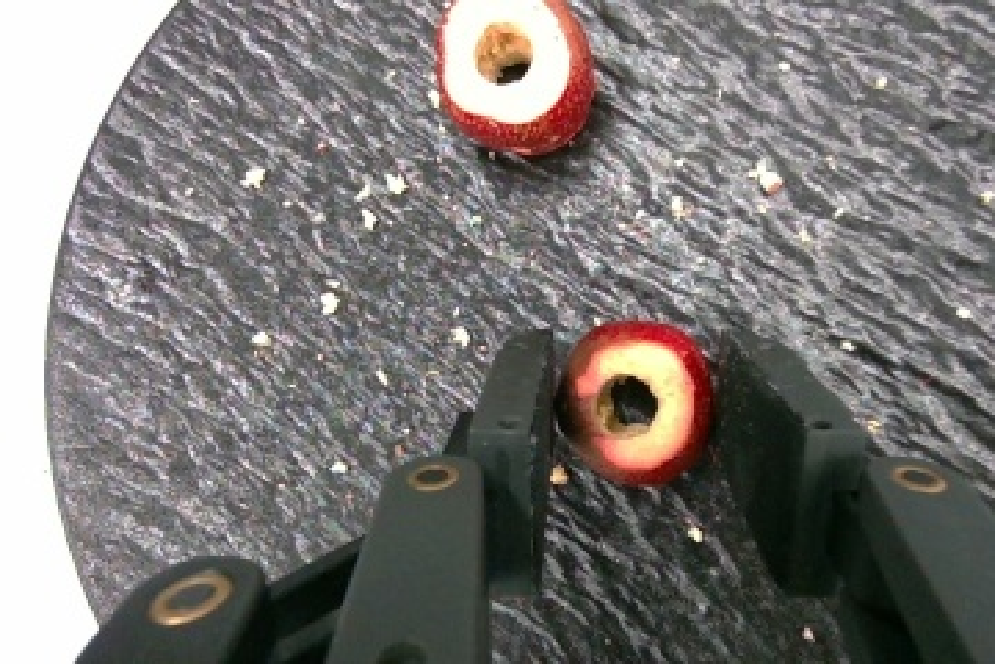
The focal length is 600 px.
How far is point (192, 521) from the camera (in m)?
0.13
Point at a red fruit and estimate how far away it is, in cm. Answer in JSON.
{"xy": [509, 40], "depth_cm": 10.8}
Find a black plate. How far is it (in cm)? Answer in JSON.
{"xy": [205, 424], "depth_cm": 12.9}
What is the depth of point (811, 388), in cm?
7.7
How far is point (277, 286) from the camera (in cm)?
13.1
